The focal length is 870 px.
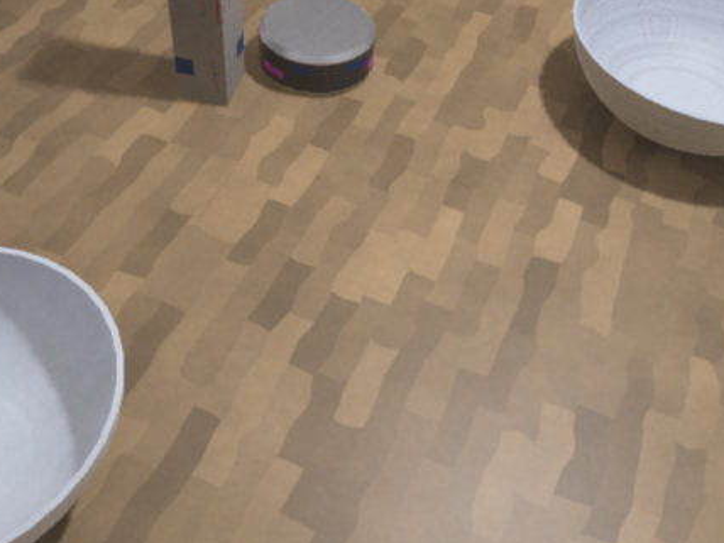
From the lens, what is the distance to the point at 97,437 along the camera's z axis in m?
0.415

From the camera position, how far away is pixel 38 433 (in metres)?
0.440

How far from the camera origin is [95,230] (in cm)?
53.1

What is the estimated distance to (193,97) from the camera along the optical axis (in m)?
0.610

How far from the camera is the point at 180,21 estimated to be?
56.2 centimetres

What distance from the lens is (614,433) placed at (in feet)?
1.526
